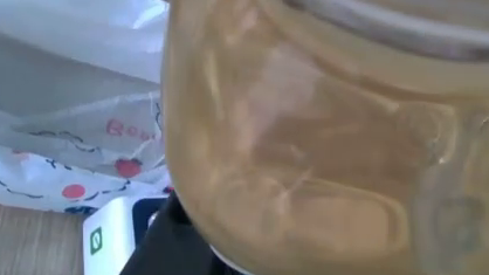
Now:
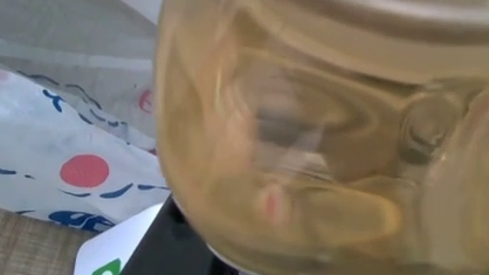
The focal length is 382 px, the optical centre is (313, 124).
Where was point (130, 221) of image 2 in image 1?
[107, 207]
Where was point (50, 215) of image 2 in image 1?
[65, 211]
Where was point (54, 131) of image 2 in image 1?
[54, 177]
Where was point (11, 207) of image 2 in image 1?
[45, 210]
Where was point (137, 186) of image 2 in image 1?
[101, 192]
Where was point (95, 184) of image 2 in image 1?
[80, 195]
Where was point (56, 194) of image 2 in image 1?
[64, 203]
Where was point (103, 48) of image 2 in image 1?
[76, 100]
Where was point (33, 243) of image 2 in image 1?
[60, 224]
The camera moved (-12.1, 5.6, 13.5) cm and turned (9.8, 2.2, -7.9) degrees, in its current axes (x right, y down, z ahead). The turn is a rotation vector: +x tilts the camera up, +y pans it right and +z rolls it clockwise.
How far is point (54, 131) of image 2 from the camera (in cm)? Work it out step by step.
Match in image 1: (54, 177)
Lens distortion: small
Without the rotation = (54, 177) rotated by (-9.8, -2.2, 7.9) degrees = (13, 208)
Disparity in y = 208 - 131 = 77 px
Pixels from centre = 208 - 124 = 84 px
Depth = (focal length * move down - pixels from centre * move ahead) / disparity = (382 * 5.6 - 84 * 13.5) / 77 = (2139.2 - 1134) / 77 = 1005.2 / 77 = 13.1 cm
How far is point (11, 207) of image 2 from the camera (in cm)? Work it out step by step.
Match in image 1: (45, 210)
Lens distortion: small
Without the rotation = (45, 210) rotated by (-9.8, -2.2, 7.9) degrees = (-6, 243)
Disparity in y = 243 - 207 = 36 px
Pixels from centre = 243 - 124 = 119 px
Depth = (focal length * move down - pixels from centre * move ahead) / disparity = (382 * 5.6 - 119 * 13.5) / 36 = (2139.2 - 1606.5) / 36 = 532.7 / 36 = 14.8 cm
